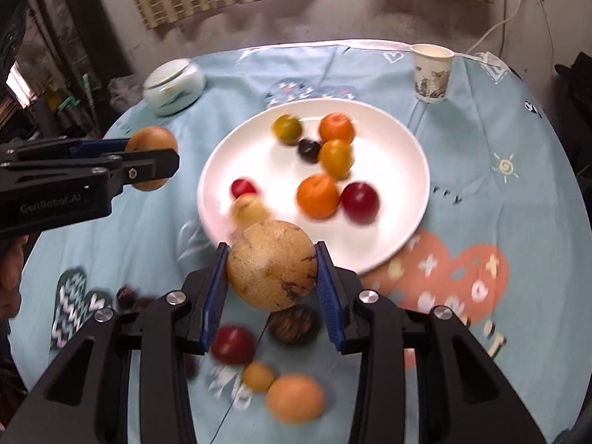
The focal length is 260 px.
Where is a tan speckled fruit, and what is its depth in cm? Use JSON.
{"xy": [271, 266], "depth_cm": 9.6}
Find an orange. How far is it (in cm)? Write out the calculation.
Pixel: (317, 197)
Edge pixels: (311, 176), (324, 219)
Apparent size = sqrt((324 - 311)^2 + (219 - 176)^2) = 45 px
Real size: about 4.4 cm
Depth = focal length * real size / apparent size = 260 * 4.4 / 45 = 25.4 cm
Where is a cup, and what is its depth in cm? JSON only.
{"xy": [432, 60], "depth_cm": 27.9}
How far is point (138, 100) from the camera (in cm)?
102.7
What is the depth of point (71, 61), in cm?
117.5
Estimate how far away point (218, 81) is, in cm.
51.8
